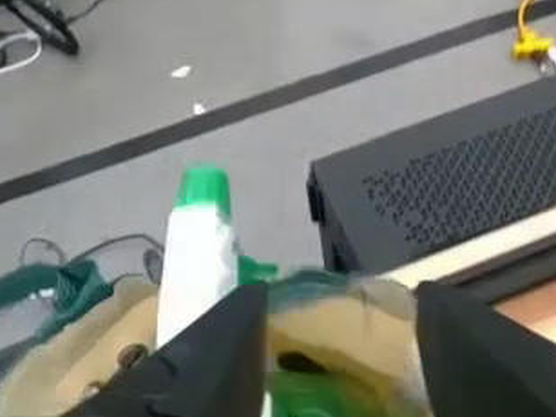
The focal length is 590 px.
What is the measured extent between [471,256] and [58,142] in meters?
1.544

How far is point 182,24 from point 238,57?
10.49 inches

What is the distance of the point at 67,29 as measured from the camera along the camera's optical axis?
1.885 metres

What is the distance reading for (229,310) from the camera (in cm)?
9.1

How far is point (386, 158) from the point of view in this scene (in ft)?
1.958

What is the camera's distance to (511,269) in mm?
311

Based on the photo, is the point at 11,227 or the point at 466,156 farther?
the point at 11,227

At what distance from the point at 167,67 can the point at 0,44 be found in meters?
0.628

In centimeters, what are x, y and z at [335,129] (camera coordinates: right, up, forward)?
(15.5, 21.0, 156.0)

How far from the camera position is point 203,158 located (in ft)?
5.117

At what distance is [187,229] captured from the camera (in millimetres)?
160

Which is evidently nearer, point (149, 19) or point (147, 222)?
point (147, 222)

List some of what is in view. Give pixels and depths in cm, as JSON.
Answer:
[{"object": "gardening bag", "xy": [100, 359], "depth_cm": 16.8}, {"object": "spray bottle", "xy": [198, 249], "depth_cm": 15.7}]

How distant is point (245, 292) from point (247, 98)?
160.3 centimetres

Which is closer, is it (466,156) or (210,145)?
(466,156)

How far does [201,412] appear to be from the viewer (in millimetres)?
62

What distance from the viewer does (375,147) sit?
1.991 feet

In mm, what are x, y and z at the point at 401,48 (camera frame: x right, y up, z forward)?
(360, 468, 1704)
